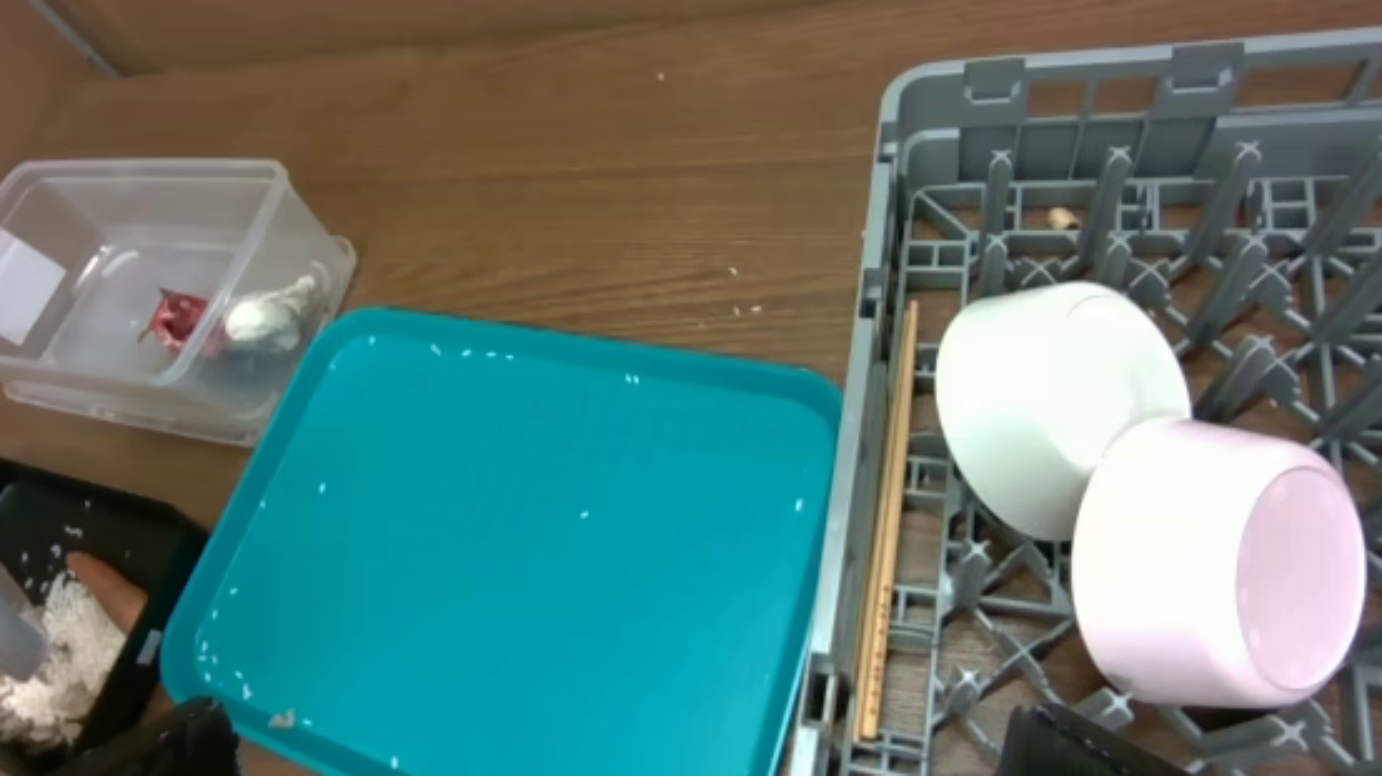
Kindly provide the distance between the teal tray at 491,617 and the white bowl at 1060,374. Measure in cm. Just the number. 33.0
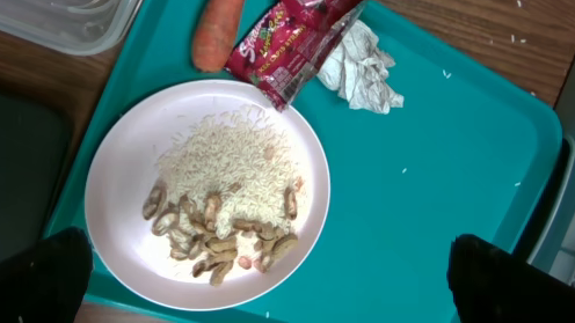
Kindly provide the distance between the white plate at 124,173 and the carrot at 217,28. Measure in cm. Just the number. 12.7
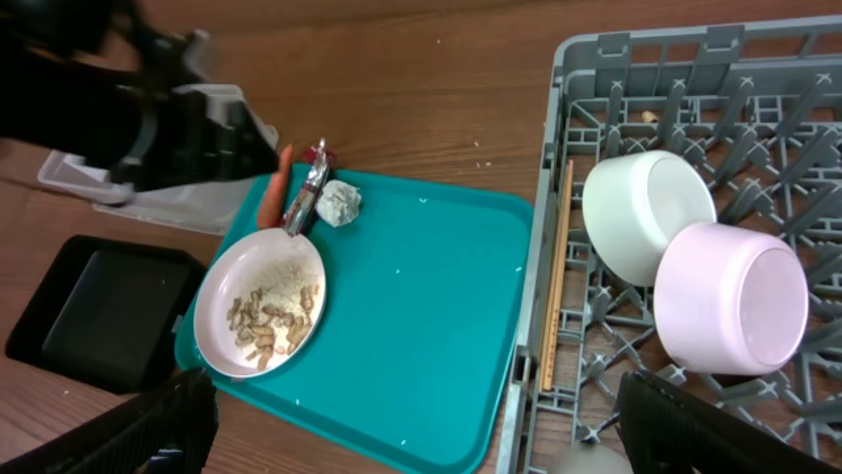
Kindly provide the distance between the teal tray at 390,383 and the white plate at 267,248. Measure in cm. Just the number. 24.6
